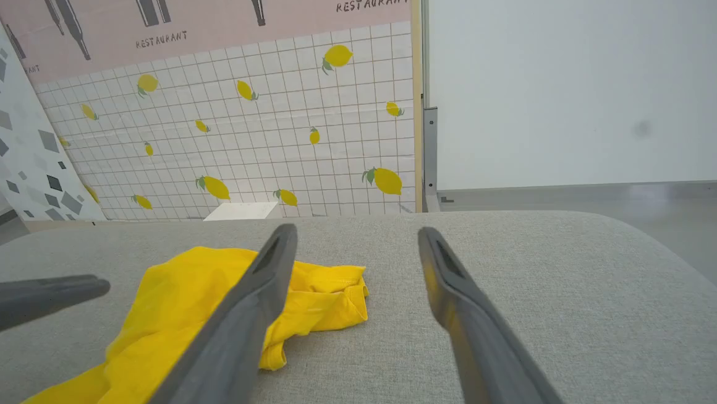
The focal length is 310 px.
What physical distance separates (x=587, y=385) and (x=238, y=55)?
3.112ft

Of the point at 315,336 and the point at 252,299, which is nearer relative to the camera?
the point at 252,299

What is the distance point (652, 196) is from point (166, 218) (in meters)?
1.749

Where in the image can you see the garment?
(198, 287)

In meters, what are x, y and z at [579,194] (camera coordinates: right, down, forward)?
(0.767, -0.026, 1.076)

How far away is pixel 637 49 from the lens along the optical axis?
0.857 metres

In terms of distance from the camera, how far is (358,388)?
0.215 m

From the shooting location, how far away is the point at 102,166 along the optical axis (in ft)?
3.532

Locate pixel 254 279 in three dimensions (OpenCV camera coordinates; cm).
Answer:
(-3.0, 2.2, 8.6)

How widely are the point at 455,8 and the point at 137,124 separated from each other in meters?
1.055

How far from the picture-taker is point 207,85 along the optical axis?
87.5 cm

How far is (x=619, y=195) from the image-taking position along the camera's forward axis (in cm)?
105.8

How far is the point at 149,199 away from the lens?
3.671 ft

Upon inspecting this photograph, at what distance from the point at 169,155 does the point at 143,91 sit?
8.38 inches

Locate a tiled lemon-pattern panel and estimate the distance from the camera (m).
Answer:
[271, 151], 0.947 m

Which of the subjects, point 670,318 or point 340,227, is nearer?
point 670,318

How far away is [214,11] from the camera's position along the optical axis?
0.781 metres

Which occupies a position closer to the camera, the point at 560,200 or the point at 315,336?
the point at 315,336

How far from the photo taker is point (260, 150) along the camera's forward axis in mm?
951
